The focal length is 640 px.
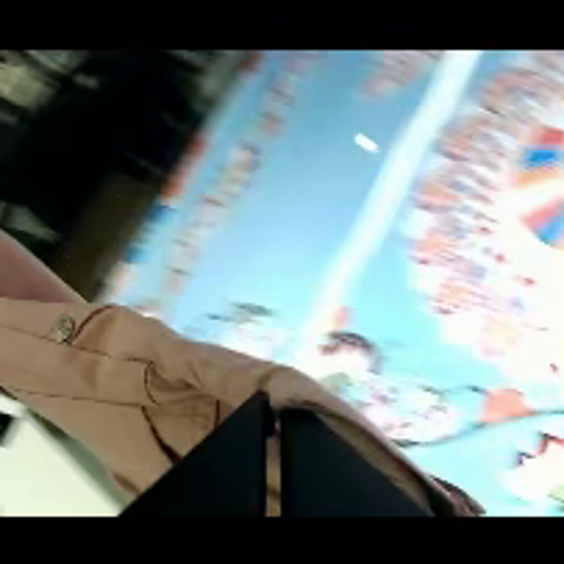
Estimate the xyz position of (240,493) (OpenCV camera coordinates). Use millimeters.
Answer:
(-7, 36, 108)

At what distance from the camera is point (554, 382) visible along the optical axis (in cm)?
51.7

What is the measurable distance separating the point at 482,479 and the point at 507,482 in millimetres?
20

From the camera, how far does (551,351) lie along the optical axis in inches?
20.85

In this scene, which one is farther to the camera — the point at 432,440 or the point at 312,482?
the point at 432,440

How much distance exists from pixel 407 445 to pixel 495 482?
89 mm

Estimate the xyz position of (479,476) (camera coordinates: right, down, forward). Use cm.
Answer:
(16.1, 15.9, 52.0)

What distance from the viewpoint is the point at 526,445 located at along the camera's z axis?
508mm

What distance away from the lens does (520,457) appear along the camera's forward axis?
0.507 meters

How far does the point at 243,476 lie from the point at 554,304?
493 millimetres

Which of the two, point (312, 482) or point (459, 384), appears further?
point (459, 384)

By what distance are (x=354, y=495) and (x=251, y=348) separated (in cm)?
66.6

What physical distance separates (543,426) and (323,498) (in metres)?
0.453

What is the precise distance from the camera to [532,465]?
0.498 meters

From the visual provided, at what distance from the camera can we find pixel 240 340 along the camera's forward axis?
791 millimetres

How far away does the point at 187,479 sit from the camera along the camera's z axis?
0.110m

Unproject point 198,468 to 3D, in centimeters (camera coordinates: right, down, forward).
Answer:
(-1.5, 3.4, 11.5)

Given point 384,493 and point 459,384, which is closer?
point 384,493

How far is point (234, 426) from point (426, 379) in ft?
1.585

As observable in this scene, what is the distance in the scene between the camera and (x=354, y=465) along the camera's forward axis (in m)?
0.119

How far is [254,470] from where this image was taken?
0.391 ft
